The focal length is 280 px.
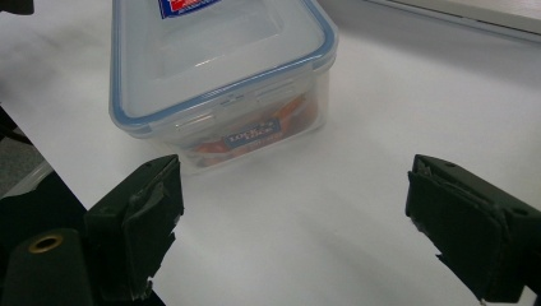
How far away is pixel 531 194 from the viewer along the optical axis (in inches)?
5.83

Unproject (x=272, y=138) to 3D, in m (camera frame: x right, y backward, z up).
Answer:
(0.002, -0.193, 0.011)

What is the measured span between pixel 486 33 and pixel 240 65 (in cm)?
19.4

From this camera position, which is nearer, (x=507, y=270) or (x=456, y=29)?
(x=507, y=270)

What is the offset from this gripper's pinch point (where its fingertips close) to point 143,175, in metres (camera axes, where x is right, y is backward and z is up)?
(-0.046, 0.031, 0.002)

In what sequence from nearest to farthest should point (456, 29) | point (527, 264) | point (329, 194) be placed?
point (527, 264) → point (329, 194) → point (456, 29)

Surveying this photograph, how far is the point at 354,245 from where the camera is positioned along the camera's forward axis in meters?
0.15

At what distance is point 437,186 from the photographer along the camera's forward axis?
78 mm

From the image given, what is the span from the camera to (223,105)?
14.3 centimetres

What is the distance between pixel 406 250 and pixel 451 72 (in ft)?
0.44

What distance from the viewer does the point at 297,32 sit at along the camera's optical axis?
14.5cm

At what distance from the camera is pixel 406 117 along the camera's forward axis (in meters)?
0.19

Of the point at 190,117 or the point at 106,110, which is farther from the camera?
the point at 106,110

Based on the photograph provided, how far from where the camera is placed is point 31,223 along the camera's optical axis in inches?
11.14

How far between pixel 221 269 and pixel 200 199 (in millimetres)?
48

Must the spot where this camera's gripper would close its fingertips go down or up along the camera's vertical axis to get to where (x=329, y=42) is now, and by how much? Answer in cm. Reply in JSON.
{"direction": "up", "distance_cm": 6.3}

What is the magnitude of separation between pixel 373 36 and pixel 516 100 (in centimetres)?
11.0

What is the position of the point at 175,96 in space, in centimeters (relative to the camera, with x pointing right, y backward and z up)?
(-4.8, -14.0, 2.9)

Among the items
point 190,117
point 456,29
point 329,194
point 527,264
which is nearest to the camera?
point 527,264

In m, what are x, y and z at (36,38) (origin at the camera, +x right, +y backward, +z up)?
(-0.284, -0.335, 0.140)

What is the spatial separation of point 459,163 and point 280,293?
0.425ft

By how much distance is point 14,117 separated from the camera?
0.876 feet

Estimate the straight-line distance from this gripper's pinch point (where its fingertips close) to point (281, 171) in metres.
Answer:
0.07

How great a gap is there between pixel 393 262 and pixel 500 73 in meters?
0.15

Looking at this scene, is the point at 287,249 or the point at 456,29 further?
the point at 456,29

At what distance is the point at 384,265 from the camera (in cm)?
14.7

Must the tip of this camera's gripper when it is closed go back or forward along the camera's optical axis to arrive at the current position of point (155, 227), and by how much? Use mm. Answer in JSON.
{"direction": "back", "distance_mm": 36}
